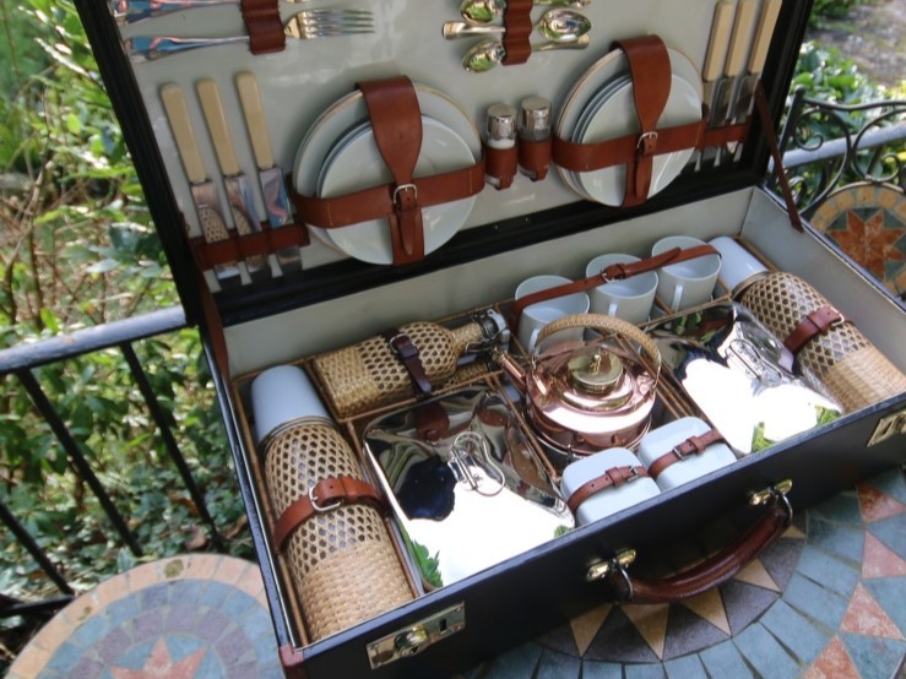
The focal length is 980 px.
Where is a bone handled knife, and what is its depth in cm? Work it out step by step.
Pixel: (199, 180)
Opposite edges: (167, 85), (233, 286)
Span in pixels = √((233 - 167)² + (286 - 85)²) = 212 px
Physical span ≈ 18.2 cm
Distance = focal length × physical span / span in pixels = 980 × 18.2 / 212 = 84.1 cm
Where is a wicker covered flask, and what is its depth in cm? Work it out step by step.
Pixel: (323, 509)
Opposite edges: (274, 369), (362, 619)
Span in pixels = √((362 - 274)² + (619 - 369)²) = 265 px
Physical span ≈ 21.5 cm
Distance = focal length × physical span / span in pixels = 980 × 21.5 / 265 = 79.5 cm
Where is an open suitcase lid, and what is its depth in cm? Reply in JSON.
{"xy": [402, 6], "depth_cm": 84.0}
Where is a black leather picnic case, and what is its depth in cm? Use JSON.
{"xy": [466, 188], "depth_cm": 92.8}
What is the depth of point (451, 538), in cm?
81.7
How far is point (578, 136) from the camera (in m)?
0.975
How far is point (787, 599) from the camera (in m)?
0.864
